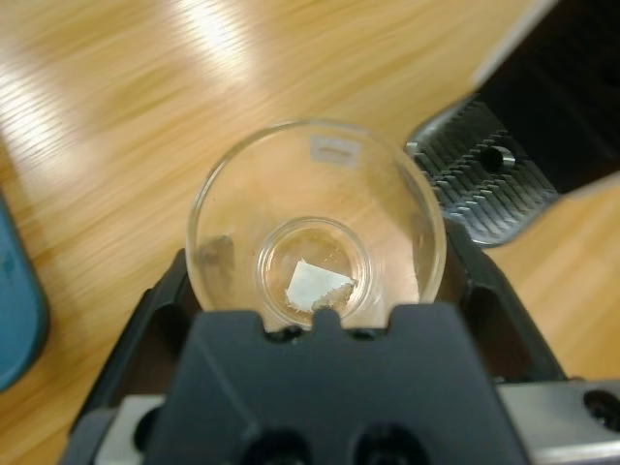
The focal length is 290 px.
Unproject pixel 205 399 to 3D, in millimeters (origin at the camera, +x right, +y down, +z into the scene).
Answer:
(-17, 23, 45)

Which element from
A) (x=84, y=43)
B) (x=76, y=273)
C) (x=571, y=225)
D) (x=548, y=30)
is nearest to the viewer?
(x=548, y=30)

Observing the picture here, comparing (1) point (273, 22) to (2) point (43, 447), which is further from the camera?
(1) point (273, 22)

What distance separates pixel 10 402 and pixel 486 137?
0.291 meters

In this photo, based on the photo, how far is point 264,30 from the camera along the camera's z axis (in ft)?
0.642

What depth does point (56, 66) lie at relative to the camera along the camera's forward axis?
0.170 metres

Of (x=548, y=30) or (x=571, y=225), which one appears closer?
(x=548, y=30)

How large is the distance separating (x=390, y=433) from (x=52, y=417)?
176 mm

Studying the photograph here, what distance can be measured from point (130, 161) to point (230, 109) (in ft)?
0.217

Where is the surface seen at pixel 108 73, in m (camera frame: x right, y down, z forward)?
(-0.128, -0.110, 0.174)

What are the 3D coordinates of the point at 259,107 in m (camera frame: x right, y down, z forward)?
(-0.037, -0.092, 0.183)

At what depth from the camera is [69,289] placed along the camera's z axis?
14.7 centimetres

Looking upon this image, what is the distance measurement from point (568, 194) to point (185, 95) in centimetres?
23.9

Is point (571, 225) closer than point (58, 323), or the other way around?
point (58, 323)

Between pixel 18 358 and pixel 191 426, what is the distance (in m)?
0.154

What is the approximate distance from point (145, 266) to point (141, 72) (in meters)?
0.123

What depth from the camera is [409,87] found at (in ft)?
0.665

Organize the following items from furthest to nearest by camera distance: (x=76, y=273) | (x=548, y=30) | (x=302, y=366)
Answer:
(x=76, y=273) → (x=548, y=30) → (x=302, y=366)

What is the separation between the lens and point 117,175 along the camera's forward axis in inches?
6.40

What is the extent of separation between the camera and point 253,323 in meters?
0.056

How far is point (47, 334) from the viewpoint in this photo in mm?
142

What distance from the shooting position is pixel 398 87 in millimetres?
201

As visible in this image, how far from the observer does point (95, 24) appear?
0.179 meters
